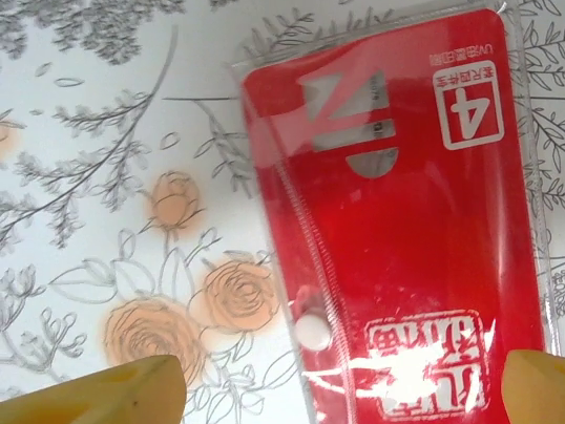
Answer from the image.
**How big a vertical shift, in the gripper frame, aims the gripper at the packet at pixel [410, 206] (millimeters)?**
23 millimetres up

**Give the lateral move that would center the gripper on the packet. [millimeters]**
20 millimetres to the right

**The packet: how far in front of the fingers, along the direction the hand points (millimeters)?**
approx. 43 millimetres

